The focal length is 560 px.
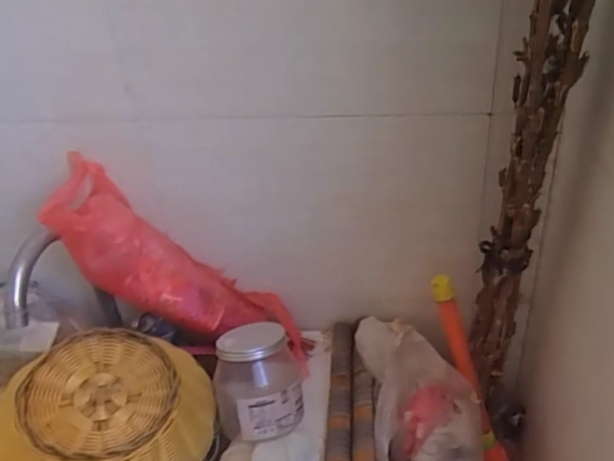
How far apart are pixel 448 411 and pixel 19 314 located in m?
0.546

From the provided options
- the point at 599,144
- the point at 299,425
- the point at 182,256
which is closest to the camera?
the point at 599,144

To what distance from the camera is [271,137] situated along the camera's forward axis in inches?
28.94

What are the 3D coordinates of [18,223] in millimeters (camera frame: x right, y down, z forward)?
(-419, -9, 868)

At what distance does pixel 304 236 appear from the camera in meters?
0.837

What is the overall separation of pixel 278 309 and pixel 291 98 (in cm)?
32.8

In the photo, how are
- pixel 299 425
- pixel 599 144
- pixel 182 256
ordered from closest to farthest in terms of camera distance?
pixel 599 144
pixel 299 425
pixel 182 256

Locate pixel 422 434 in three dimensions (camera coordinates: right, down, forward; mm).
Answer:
(150, 262, 702)

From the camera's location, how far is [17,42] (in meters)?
0.725

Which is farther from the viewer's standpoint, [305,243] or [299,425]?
[305,243]

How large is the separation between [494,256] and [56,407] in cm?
55.0

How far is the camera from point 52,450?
61.6cm

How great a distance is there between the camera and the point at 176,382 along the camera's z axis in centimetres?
69.5

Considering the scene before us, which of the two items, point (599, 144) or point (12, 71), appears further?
point (12, 71)

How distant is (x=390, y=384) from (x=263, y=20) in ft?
1.536

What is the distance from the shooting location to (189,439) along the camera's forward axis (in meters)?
0.684

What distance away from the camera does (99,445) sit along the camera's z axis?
0.634m

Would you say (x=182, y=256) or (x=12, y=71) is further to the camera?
(x=182, y=256)

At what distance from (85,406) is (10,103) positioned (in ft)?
1.287

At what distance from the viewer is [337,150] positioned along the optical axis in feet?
2.452

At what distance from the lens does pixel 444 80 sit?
26.55 inches

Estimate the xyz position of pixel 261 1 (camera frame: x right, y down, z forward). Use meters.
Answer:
(-0.047, -0.246, 0.622)

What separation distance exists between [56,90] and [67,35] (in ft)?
0.235
